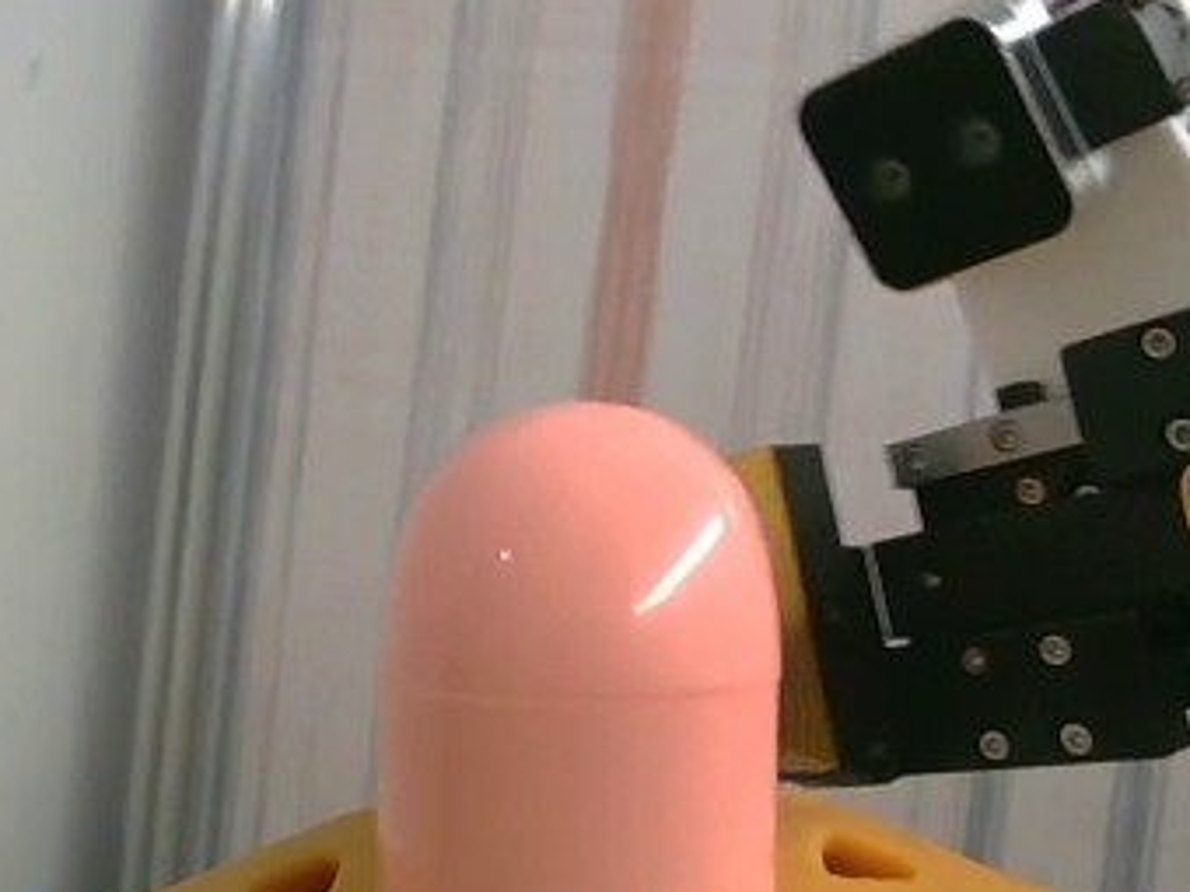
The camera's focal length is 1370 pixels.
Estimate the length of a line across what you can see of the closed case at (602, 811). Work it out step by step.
True span ≈ 2.0 cm
Edge pixels: (379, 811), (775, 811)
Span in pixels = 775 − 379 = 396 px
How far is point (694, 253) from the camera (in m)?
0.764
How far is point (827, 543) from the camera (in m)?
0.255
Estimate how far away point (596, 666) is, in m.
0.063
